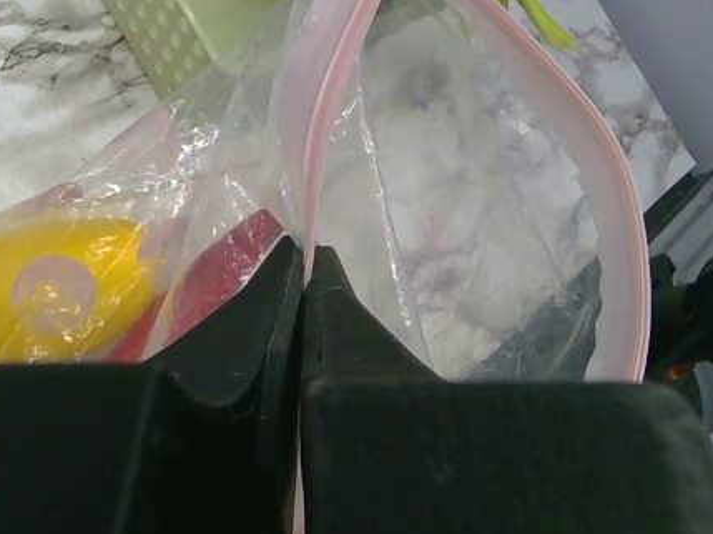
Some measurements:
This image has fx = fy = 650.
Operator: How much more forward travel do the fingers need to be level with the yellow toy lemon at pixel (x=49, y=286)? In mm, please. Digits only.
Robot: 50
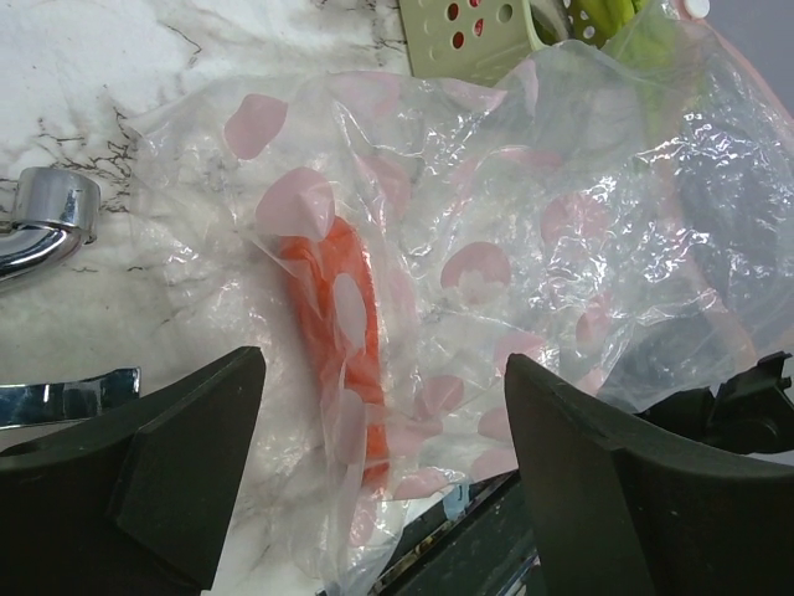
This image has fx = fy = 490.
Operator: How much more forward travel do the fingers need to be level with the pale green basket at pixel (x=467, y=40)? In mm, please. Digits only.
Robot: 194
